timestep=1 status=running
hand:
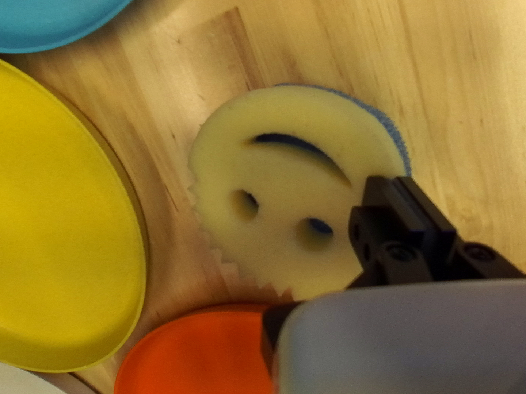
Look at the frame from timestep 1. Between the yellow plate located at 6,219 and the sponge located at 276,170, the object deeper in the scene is the yellow plate.
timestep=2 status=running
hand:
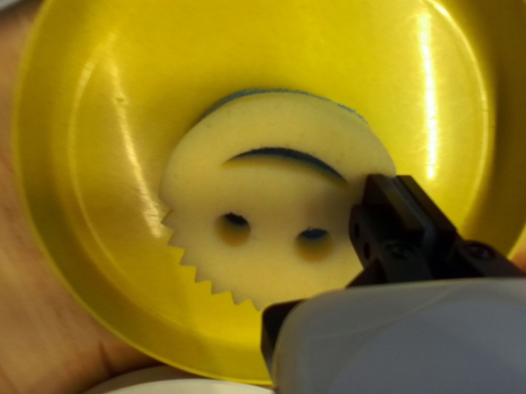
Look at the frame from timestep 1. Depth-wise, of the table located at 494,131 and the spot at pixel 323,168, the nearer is the spot at pixel 323,168.
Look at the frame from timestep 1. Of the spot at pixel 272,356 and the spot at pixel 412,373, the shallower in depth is the spot at pixel 412,373.
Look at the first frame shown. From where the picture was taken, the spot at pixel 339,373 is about 7 cm away.
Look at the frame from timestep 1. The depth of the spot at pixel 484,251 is 12 cm.
